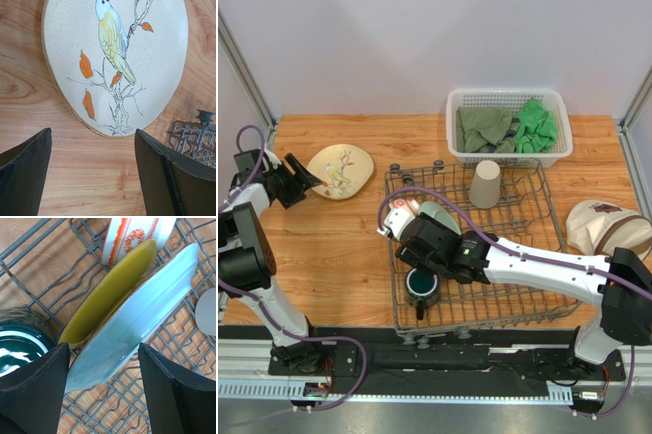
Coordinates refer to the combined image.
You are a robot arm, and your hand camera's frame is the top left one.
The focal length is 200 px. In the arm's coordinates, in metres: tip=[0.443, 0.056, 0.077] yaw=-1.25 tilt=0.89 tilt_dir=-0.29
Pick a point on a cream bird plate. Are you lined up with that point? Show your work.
Cream bird plate: at (124, 58)
Where the gripper would land, going straight down: (56, 118)
Offset right in the image ≈ 0.081 m
Offset up in the image ≈ 0.064 m
Image right, in the arm's axes = (cos(yaw), sin(yaw)) = (cos(-1.25), sin(-1.25)) = (0.315, -0.949)
Image up, in the arm's axes = (-sin(yaw), cos(yaw)) = (0.949, 0.315)
Move = offset right × image right + offset up × image up = 0.081 × (0.315, -0.949) + 0.064 × (0.949, 0.315) = (0.086, -0.057) m
New position = tip + move = (0.443, 0.056) + (0.086, -0.057) = (0.529, -0.001) m
Distance to move = √(0.086² + (-0.057)²) = 0.103 m
Lined up (within 0.02 m)? 0.103 ≥ 0.02, so no
